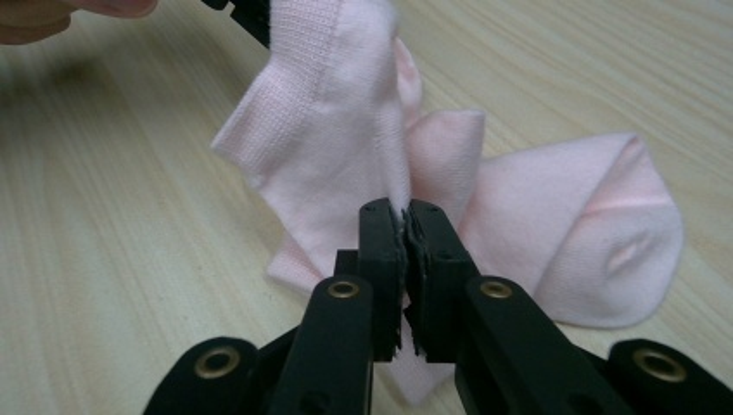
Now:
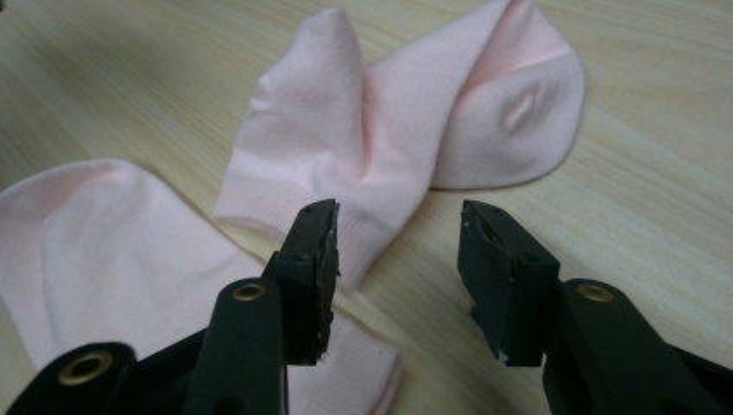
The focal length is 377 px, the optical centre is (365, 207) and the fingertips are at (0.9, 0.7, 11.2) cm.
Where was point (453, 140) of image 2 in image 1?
[553, 271]
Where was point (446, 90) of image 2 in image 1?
[560, 220]
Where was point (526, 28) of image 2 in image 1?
[633, 168]
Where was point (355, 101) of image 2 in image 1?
[463, 204]
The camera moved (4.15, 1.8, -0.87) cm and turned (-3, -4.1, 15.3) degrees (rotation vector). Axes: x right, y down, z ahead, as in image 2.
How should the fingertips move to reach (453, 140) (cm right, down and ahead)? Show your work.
Same point in image 1: (553, 271)
Lens distortion: small
Corrected for the turn = (553, 271) rotated by (3, 4.1, -15.3) degrees = (595, 196)
Shift in x = 595 - 453 = 142 px
Pixels from centre = 595 - 365 = 230 px
Depth = (focal length * move right - pixels from centre * move ahead) / shift = (377 * 4.15 - 230 * (-0.87)) / 142 = (1564.55 - (-200.1)) / 142 = 1764.65 / 142 = 12.4 cm
Right of the camera = (x - centre x) * depth / focal length = (453 - 365) * 12.4 / 377 = 2.9 cm
Down from the camera = (y - centre y) * depth / focal length = (140 - 207) * 12.4 / 377 = -2.2 cm
From the fingertips = (right, down, depth) - fingertips = (2.9, -2.2, 12.4) - (0.9, 0.7, 11.2) = (2.0, -2.9, 1.2) cm
Between the fingers? no
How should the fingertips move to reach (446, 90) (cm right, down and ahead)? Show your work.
Same point in image 1: (560, 220)
Lens distortion: small
Corrected for the turn = (560, 220) rotated by (3, 4.1, -15.3) degrees = (590, 143)
Shift in x = 590 - 446 = 144 px
Pixels from centre = 590 - 365 = 225 px
Depth = (focal length * move right - pixels from centre * move ahead) / shift = (377 * 4.15 - 225 * (-0.87)) / 144 = (1564.55 - (-195.75)) / 144 = 1760.3 / 144 = 12.2 cm
Right of the camera = (x - centre x) * depth / focal length = (446 - 365) * 12.2 / 377 = 2.6 cm
Down from the camera = (y - centre y) * depth / focal length = (90 - 207) * 12.2 / 377 = -3.8 cm
From the fingertips = (right, down, depth) - fingertips = (2.6, -3.8, 12.2) - (0.9, 0.7, 11.2) = (1.7, -4.5, 1.0) cm
Between the fingers? no
